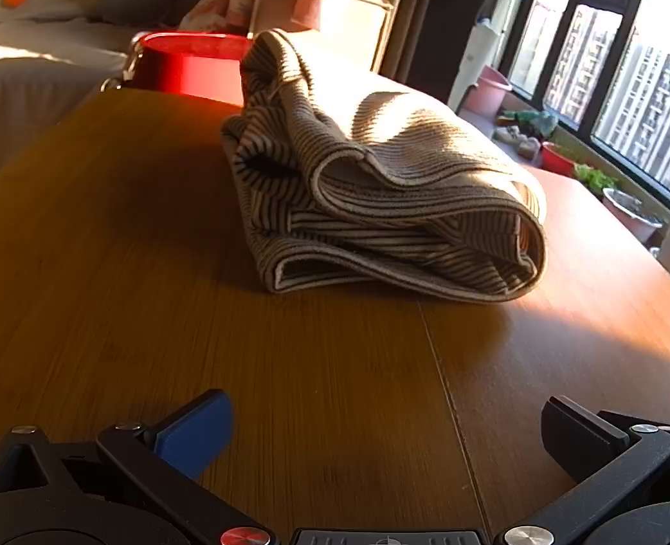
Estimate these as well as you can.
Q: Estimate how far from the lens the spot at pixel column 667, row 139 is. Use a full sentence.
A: The camera depth at the spot at pixel column 667, row 139 is 2.09 m.
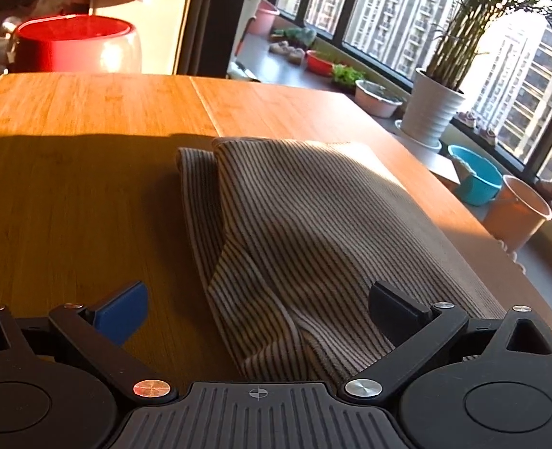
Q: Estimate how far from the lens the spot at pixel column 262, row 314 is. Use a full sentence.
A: The camera depth at the spot at pixel column 262, row 314 is 0.18 m.
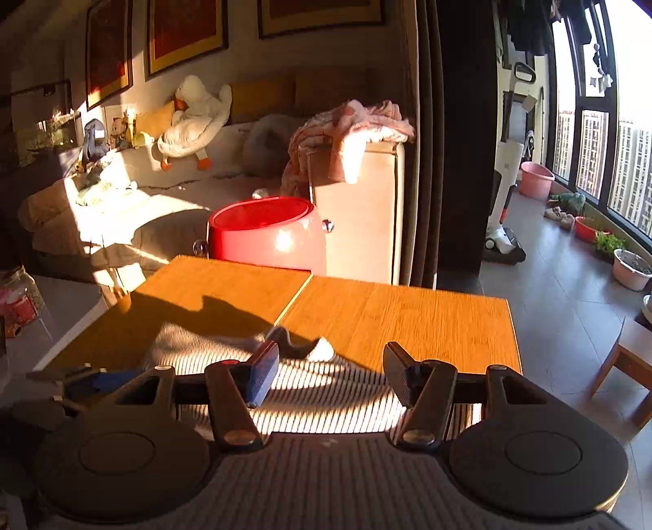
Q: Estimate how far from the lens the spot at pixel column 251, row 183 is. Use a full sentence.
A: The camera depth at the spot at pixel column 251, row 183 is 1.24 m.
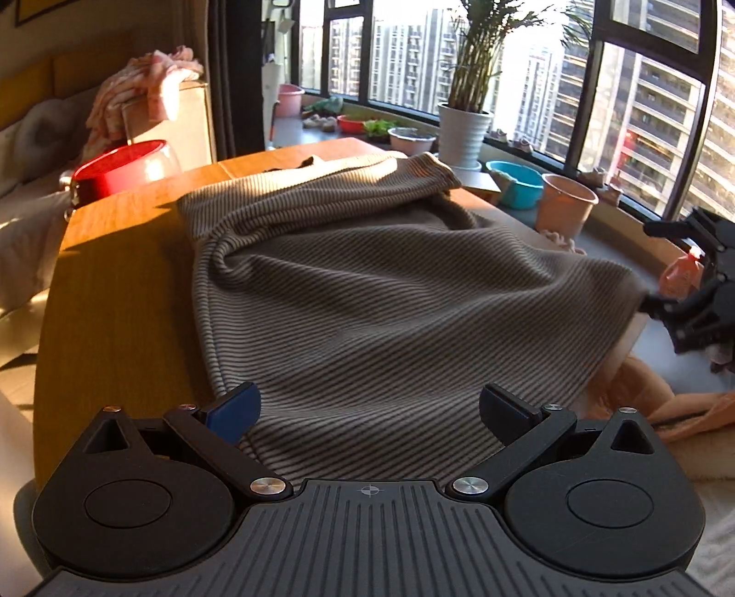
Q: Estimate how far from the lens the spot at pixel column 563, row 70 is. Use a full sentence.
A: The camera depth at the spot at pixel column 563, row 70 is 1.41 m.
